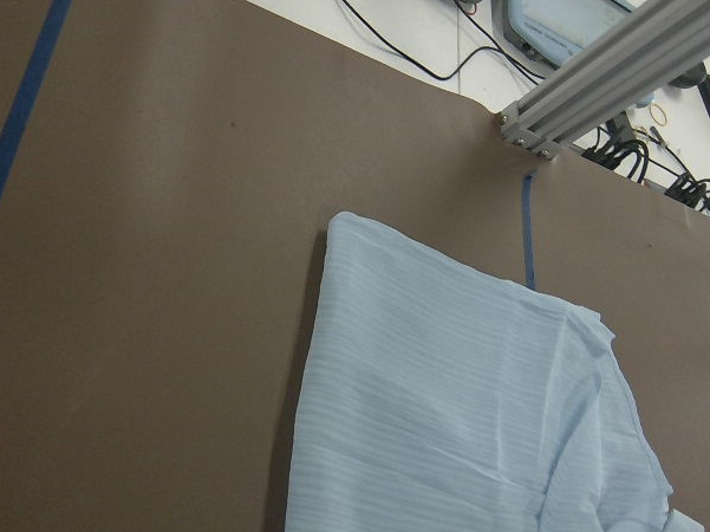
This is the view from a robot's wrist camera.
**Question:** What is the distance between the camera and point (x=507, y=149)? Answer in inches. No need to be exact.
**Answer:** That's 21 inches.

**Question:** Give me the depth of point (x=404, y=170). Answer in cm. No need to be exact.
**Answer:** That's 45 centimeters.

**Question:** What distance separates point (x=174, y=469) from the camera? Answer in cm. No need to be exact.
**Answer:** Estimated at 30 centimeters.

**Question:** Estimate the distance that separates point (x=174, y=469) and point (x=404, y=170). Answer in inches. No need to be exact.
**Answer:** Just about 11 inches.

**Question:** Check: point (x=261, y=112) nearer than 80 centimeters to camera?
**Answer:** yep

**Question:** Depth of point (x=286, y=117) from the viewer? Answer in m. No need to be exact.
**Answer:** Close to 0.41 meters.

